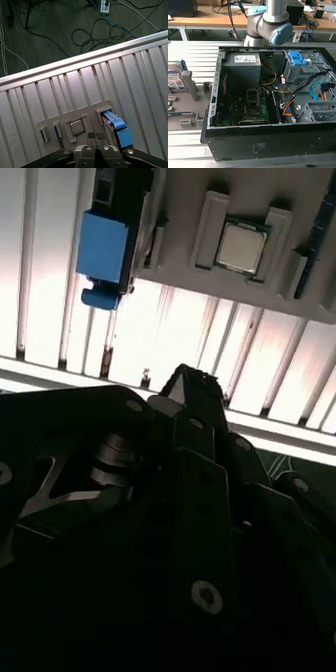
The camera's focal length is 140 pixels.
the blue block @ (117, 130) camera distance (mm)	218
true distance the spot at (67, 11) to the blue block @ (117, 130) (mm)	1262
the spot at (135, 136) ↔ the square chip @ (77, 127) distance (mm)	164
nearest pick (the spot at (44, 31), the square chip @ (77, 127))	square chip @ (77, 127)
